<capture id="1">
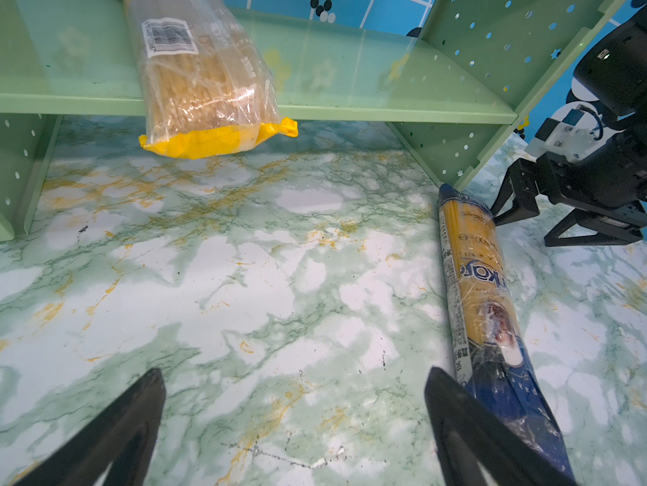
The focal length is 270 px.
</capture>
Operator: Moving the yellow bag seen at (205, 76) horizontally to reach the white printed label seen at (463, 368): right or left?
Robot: right
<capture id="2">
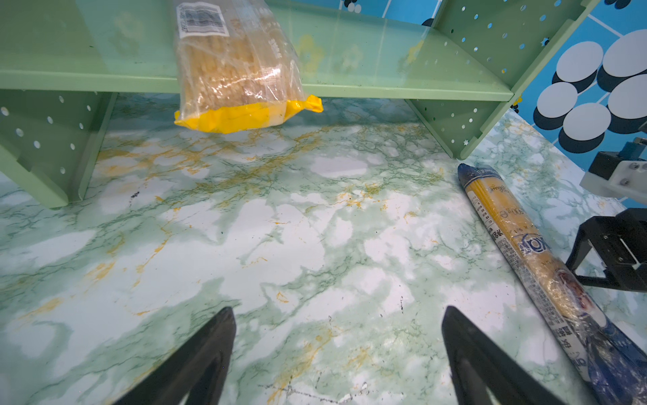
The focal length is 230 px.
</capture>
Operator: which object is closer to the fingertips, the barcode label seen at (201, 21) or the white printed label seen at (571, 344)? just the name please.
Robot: the barcode label
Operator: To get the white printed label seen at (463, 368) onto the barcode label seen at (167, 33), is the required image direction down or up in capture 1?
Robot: up
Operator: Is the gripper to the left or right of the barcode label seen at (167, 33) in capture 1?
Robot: right
